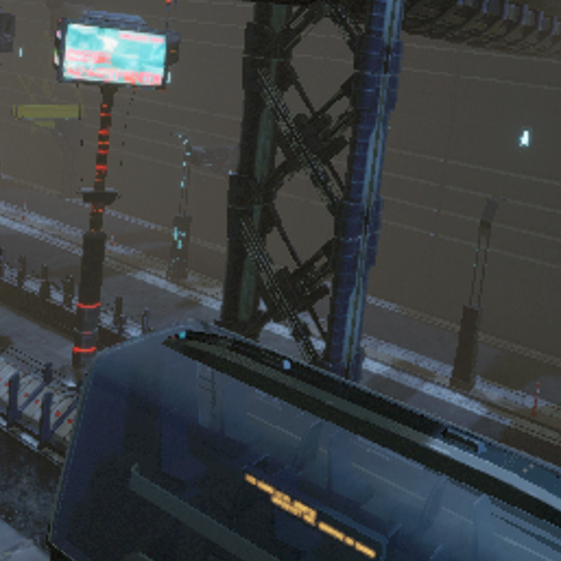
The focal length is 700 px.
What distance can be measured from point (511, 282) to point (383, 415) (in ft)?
57.4

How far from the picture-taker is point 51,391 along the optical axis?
16822 mm

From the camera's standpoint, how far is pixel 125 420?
11.5 meters

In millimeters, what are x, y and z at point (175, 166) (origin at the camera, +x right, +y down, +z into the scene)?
(-4904, -5660, 33786)

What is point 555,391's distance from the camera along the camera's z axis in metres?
21.7

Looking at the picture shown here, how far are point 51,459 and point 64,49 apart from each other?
9159mm

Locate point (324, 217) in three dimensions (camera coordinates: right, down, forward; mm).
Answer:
(1871, -2793, 28962)

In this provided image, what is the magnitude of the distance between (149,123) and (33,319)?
13959 mm

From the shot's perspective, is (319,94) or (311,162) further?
(319,94)

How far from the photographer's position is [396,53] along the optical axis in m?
12.1

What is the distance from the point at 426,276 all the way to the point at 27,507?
50.9ft

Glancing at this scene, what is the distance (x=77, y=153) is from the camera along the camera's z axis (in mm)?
37831

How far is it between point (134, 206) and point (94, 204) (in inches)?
704

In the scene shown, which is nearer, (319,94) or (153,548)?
(153,548)

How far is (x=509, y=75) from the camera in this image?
74.7 ft

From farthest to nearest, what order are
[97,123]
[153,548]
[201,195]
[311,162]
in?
[97,123]
[201,195]
[311,162]
[153,548]

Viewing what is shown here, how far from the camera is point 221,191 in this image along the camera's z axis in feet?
106

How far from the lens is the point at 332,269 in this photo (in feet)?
42.4

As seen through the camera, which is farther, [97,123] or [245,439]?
[97,123]

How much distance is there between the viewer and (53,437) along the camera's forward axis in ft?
56.7

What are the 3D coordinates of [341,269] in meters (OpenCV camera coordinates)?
(1.14, -0.29, 12.78)

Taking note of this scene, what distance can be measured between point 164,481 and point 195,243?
74.8ft

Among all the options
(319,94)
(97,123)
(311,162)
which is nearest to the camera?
(311,162)
